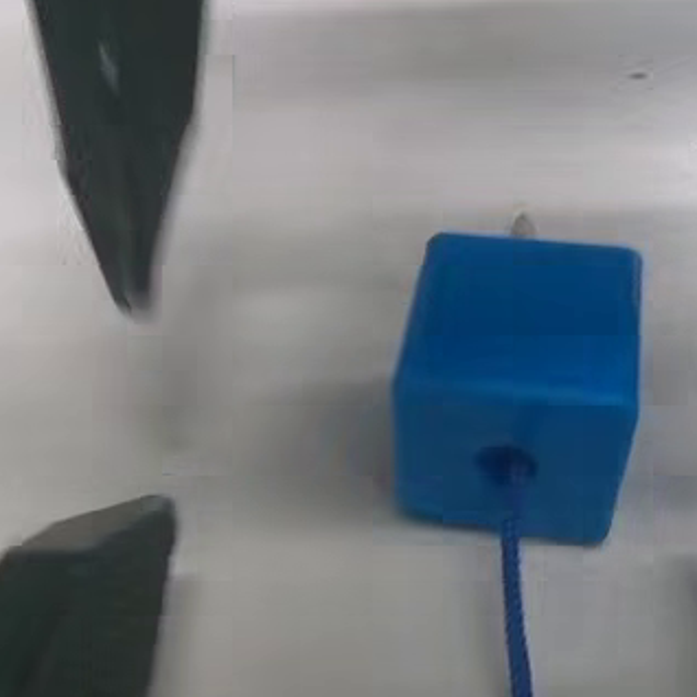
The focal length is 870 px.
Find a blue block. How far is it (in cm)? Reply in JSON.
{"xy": [520, 347], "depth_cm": 10.6}
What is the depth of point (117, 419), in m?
0.137
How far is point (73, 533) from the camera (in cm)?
8.3
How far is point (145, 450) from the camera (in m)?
0.132
